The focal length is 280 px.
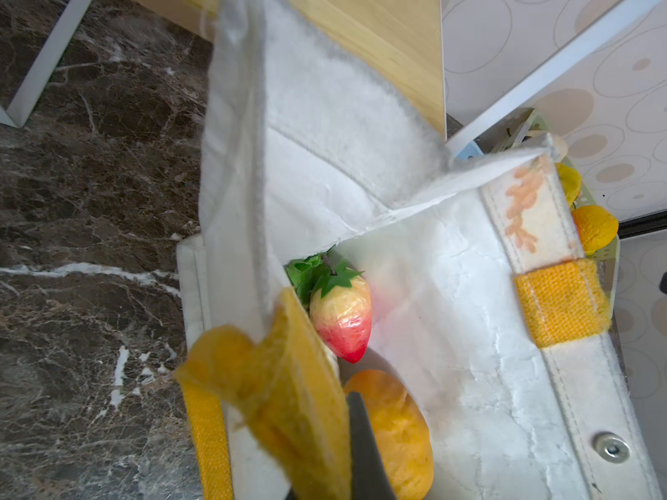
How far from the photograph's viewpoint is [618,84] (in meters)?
0.437

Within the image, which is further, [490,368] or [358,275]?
[358,275]

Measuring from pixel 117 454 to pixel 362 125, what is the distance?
0.864ft

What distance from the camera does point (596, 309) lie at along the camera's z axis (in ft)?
0.429

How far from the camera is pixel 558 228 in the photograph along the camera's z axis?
0.425 feet

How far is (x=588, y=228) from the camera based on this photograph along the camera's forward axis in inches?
18.31

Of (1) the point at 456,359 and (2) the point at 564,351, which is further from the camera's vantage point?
(1) the point at 456,359

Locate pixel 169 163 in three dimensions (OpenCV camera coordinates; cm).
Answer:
(-15.5, -7.6, 26.5)

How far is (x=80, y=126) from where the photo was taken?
0.239 meters

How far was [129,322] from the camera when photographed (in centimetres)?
22.2

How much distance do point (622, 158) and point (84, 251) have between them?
863 millimetres

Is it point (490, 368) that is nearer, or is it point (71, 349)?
point (490, 368)

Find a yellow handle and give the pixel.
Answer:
[283, 390]

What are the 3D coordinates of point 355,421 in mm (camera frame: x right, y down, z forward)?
(6, 44, 77)

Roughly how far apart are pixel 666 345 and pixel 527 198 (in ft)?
2.783

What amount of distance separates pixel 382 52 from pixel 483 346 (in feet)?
0.632

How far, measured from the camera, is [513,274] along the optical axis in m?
0.146

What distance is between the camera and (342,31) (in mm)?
170
